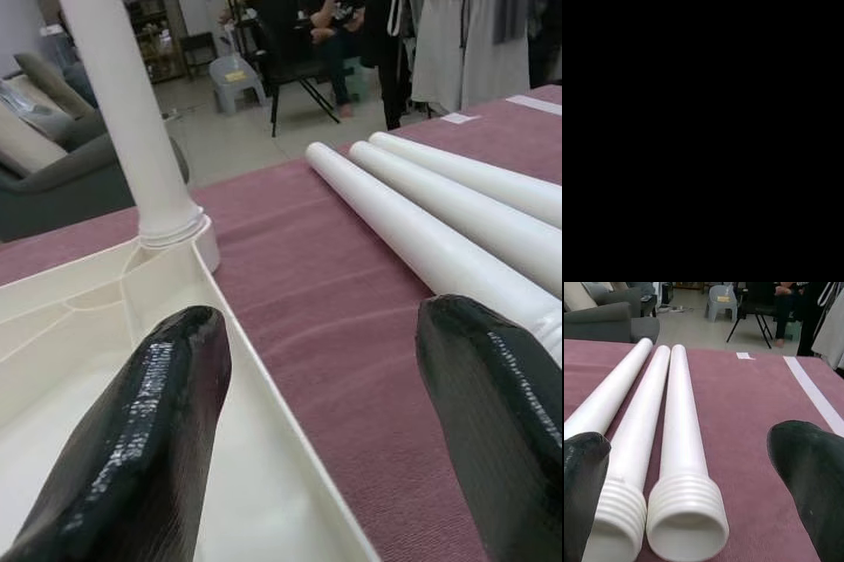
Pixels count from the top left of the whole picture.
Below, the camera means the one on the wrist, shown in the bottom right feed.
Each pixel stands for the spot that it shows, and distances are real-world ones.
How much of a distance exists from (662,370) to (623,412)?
0.295 feet

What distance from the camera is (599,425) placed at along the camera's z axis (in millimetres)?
250

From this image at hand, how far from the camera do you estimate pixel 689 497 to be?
162 mm

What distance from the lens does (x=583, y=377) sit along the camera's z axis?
1.358 feet

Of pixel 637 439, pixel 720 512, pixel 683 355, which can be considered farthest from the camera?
pixel 683 355

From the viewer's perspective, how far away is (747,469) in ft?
0.890

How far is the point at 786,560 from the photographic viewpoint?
191mm

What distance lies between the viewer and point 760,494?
242 mm

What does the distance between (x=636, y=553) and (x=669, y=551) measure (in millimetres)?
18

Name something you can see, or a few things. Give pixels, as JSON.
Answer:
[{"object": "chair", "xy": [761, 308]}]

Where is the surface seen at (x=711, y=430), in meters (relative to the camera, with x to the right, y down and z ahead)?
(0.007, 0.009, 0.328)

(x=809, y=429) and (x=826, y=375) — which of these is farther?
(x=826, y=375)

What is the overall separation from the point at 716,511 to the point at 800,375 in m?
0.409

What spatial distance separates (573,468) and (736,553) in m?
0.150

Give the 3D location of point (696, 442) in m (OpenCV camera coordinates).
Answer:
(-0.006, 0.015, 0.233)

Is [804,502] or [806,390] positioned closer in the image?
[804,502]

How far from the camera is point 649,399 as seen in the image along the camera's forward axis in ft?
0.982

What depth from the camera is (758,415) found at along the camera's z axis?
37.6 centimetres
